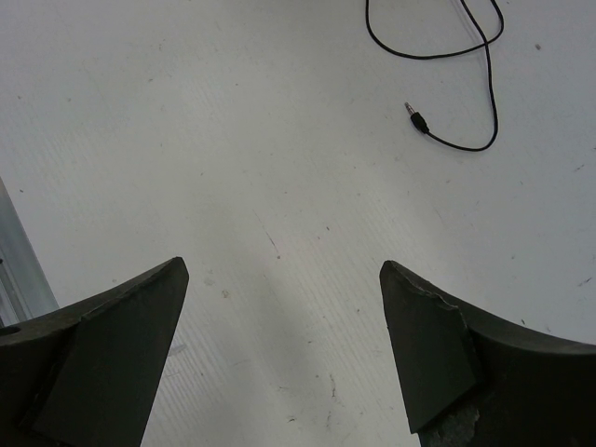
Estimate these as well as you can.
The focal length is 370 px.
**Locate the rail with one point.**
(x=14, y=269)

**How long is a straight line from the fingertips to the plug? No need to be exact. Say it as you would aloud.**
twenty-three centimetres

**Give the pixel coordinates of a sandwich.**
no sandwich in this image

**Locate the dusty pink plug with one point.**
no dusty pink plug in view

